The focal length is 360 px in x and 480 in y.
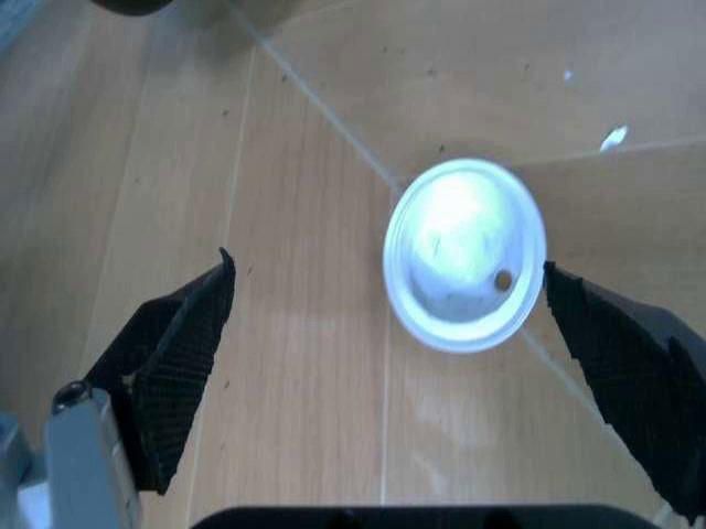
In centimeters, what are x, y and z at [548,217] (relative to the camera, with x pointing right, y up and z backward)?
(12.3, 2.3, -21.9)

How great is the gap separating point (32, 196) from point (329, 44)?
0.39 metres

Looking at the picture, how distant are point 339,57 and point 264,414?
229mm

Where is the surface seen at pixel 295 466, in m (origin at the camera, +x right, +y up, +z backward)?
(-0.036, -0.099, -0.237)

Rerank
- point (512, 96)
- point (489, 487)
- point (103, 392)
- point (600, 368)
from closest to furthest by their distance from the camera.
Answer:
point (103, 392), point (600, 368), point (489, 487), point (512, 96)

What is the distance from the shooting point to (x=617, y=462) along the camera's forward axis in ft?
0.59

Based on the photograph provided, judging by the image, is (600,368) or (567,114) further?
(567,114)

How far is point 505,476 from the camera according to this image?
19.6 cm

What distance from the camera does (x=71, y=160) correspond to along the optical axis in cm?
41.9

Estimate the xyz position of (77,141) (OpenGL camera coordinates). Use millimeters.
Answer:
(-326, 114, -424)

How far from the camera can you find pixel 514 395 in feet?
0.67

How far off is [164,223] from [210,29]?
0.17 meters

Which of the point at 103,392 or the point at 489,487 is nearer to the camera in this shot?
the point at 103,392

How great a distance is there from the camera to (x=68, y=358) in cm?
33.6

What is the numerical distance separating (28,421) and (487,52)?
469 millimetres

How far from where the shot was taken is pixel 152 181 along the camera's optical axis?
1.175 feet

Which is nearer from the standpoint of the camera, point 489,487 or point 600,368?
point 600,368

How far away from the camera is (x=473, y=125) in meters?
0.25

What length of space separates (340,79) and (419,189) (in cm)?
12.1

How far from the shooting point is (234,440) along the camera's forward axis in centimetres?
25.7

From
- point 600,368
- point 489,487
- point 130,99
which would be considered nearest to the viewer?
point 600,368

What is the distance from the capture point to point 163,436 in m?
0.08

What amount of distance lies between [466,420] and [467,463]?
0.02 metres
